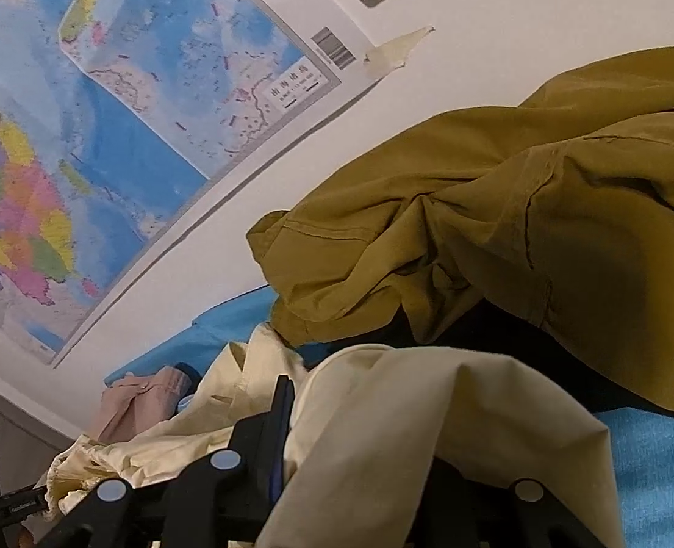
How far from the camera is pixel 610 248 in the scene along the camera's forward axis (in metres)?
0.090

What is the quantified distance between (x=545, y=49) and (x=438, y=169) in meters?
0.110

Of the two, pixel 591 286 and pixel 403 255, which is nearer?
pixel 591 286

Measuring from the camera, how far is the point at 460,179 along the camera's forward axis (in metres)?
0.173

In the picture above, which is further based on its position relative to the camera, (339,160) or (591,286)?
(339,160)

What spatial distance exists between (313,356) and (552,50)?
0.802 ft

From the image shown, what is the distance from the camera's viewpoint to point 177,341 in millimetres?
441

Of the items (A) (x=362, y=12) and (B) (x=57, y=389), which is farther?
(B) (x=57, y=389)

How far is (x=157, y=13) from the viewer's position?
0.586ft

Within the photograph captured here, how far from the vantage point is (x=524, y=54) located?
0.569 ft

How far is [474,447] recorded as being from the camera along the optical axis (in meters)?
0.078

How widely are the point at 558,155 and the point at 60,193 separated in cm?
40.0

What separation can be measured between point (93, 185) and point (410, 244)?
29.1cm

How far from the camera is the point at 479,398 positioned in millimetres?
76

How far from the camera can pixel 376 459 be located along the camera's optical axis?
0.065 meters

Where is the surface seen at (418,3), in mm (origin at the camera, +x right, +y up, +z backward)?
(47, 152, -167)

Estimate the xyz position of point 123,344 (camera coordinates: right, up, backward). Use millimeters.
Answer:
(-329, -105, -504)
